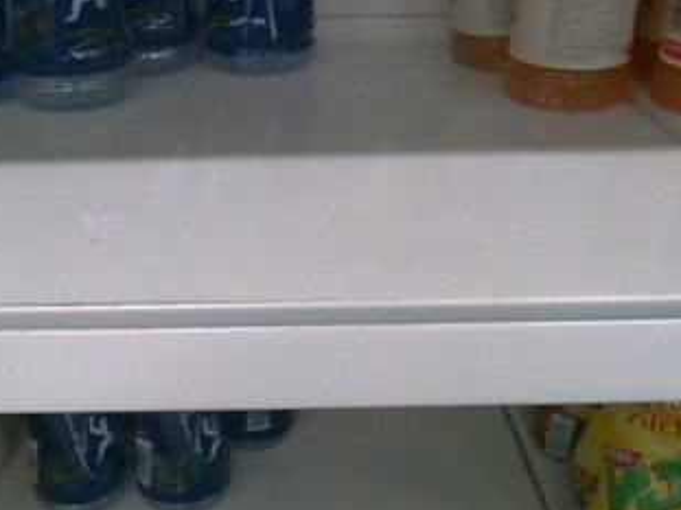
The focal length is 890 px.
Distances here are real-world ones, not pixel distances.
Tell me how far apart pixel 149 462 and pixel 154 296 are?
330 mm

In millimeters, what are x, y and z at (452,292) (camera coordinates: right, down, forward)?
(37, 13, 305)

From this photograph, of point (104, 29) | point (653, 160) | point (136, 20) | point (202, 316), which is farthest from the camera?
point (136, 20)

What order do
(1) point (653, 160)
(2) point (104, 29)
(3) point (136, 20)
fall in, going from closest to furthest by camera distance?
(1) point (653, 160)
(2) point (104, 29)
(3) point (136, 20)

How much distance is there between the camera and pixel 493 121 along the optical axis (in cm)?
46.4

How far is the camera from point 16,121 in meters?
0.458

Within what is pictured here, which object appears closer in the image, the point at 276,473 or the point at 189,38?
the point at 189,38

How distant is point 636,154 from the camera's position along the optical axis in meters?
0.423

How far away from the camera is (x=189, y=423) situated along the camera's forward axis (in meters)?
0.576

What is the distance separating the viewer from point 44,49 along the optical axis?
1.491 ft

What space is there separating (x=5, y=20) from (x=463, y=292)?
0.310 meters

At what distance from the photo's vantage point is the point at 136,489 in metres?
0.624

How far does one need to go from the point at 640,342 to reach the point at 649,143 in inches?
6.36

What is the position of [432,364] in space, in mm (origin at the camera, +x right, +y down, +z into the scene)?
(30, 37, 303)

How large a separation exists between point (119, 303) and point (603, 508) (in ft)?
1.200

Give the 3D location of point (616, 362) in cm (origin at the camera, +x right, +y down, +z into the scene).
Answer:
(9.1, 3.6, 30.5)

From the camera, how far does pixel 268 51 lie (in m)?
0.522

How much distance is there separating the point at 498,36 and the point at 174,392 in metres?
0.322

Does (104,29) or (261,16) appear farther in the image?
(261,16)

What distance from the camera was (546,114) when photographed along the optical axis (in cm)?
47.1

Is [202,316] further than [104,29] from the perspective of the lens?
No

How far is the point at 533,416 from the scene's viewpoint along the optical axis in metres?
0.699

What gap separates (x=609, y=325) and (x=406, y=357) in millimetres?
68
